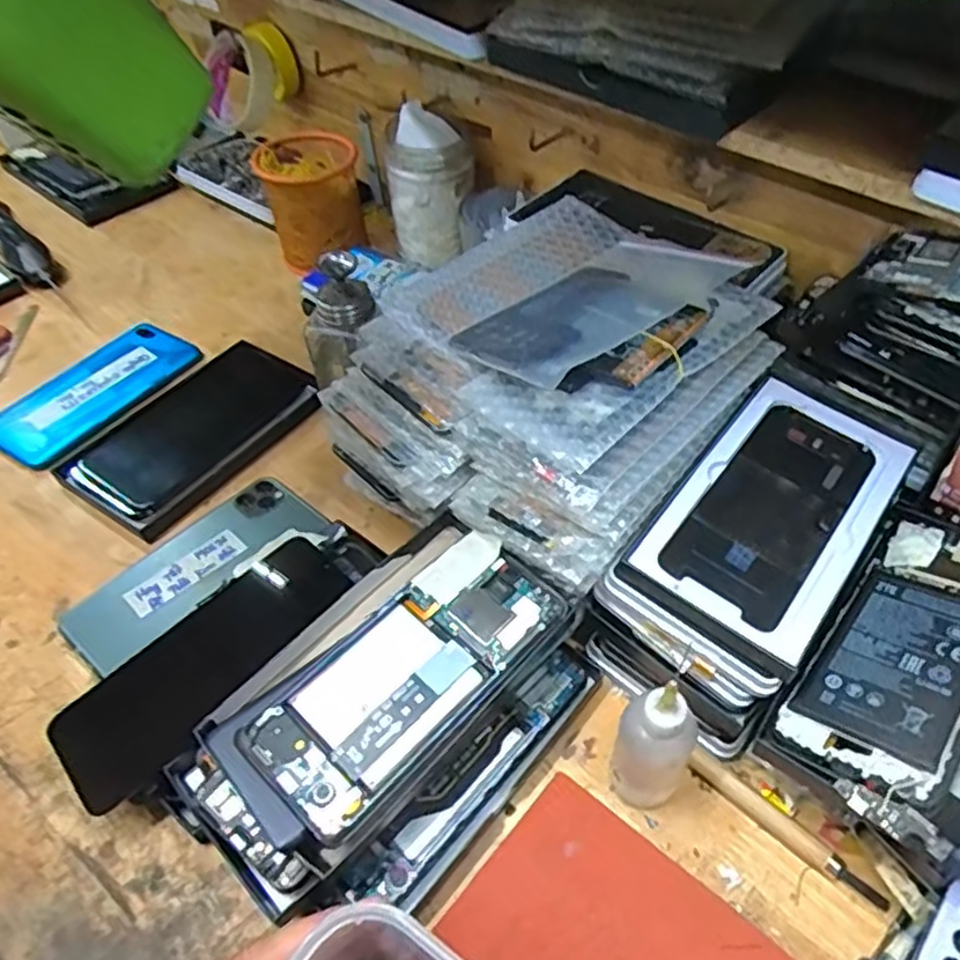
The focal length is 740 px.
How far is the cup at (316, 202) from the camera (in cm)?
68.8
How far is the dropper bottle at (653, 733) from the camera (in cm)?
34.7
